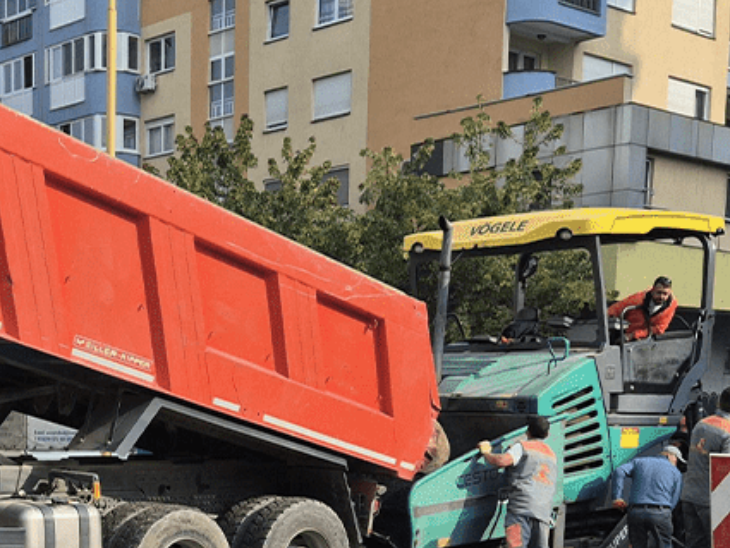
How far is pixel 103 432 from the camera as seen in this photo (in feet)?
25.9

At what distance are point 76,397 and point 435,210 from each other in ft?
39.9

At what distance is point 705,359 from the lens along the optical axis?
1091cm

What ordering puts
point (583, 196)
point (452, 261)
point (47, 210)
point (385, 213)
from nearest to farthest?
point (47, 210), point (452, 261), point (385, 213), point (583, 196)

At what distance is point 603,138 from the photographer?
26.5m

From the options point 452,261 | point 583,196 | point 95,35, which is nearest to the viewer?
point 452,261

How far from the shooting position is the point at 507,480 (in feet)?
31.1

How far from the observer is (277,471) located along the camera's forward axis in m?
9.05

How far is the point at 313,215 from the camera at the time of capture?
20.7 m

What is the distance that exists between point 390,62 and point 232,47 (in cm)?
605

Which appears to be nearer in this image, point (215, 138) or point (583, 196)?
point (215, 138)

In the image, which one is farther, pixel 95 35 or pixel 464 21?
pixel 95 35

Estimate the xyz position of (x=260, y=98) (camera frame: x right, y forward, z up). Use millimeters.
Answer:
(-2745, 34458, 4549)

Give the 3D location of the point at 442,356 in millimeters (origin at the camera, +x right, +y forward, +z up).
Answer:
(605, 10615, -657)

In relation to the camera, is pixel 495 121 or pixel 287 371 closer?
pixel 287 371

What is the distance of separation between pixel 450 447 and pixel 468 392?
0.46 metres

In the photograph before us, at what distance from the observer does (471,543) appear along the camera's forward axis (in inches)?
381

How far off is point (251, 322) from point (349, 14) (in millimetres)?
24782

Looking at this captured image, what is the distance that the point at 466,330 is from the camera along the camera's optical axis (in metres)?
11.8

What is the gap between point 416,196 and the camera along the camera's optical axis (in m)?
19.8

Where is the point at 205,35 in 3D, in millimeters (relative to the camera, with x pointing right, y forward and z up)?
(-4423, 36469, 6577)

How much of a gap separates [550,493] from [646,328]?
82.7 inches

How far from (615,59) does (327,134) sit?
7005mm
